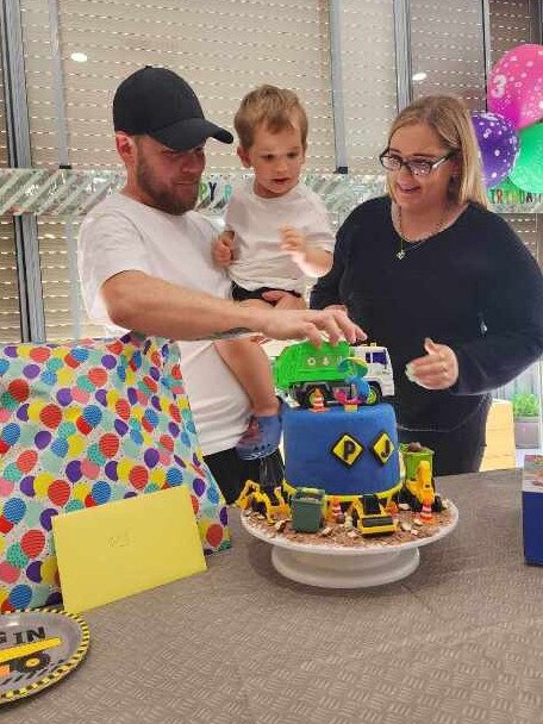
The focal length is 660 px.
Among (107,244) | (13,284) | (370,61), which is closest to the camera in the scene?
(107,244)

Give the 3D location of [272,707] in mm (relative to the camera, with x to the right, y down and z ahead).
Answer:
(1, 339, 646)

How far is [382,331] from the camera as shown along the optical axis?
67.9 inches

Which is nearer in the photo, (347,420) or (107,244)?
(347,420)

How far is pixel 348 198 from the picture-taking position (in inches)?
175

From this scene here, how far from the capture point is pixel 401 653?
730mm

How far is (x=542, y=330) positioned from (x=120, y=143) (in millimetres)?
1094

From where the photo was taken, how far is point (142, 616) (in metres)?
0.85

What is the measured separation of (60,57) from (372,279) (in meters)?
3.09

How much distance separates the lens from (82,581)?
2.88 ft

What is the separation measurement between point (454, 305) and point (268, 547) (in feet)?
2.82

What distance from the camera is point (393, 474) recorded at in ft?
3.31

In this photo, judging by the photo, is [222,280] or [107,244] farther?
[222,280]

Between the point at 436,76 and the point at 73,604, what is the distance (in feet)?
16.0

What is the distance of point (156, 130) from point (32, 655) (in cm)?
109

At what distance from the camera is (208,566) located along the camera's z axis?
1.01 metres

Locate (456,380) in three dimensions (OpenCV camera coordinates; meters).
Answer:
(0.41, 0.04, 1.47)

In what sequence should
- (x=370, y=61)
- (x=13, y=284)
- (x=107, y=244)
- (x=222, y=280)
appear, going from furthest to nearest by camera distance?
(x=370, y=61) > (x=13, y=284) > (x=222, y=280) > (x=107, y=244)

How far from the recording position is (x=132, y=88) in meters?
1.46

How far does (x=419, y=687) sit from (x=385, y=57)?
4789 millimetres

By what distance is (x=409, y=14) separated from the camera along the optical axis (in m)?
4.73

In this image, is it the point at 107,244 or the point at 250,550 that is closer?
the point at 250,550

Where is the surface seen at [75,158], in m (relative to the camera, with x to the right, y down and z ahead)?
(-1.20, -1.25, 4.05)
